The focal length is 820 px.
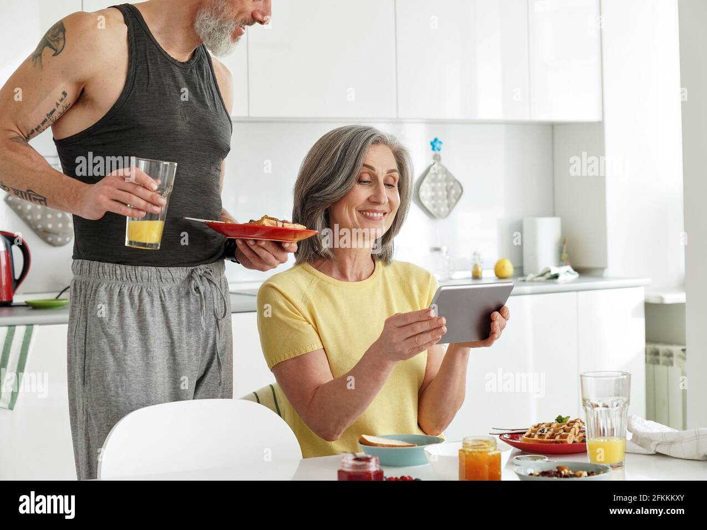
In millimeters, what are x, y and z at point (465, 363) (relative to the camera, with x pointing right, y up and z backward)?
(208, -184, -1523)

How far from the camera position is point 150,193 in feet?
4.33

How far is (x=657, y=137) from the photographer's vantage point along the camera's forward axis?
3.67 m

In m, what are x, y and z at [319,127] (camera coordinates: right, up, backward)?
(-0.14, 0.57, -3.41)

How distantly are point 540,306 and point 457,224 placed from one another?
0.66 metres

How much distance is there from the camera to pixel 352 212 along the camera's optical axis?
1.67 meters

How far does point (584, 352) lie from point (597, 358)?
0.24 ft

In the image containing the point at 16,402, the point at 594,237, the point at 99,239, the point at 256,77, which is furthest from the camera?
the point at 594,237

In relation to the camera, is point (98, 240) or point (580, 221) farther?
point (580, 221)

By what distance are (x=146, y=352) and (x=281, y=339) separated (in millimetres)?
245

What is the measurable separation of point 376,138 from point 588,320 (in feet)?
6.30

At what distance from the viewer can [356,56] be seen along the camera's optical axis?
3135 millimetres

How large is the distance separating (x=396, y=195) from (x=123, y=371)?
2.16 feet

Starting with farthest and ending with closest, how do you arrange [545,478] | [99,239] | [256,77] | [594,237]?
[594,237] → [256,77] → [99,239] → [545,478]

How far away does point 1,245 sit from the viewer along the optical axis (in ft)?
8.88

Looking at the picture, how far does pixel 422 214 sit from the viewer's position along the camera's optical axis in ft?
11.9

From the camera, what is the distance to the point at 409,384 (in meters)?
1.58

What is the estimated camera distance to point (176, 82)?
61.0 inches

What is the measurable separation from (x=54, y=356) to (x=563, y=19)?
2.46 meters

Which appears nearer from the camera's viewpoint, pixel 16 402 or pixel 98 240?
pixel 98 240

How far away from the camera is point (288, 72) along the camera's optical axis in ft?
9.95

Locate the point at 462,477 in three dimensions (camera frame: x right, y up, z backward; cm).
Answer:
(14, -27, -105)

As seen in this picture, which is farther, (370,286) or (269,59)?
(269,59)
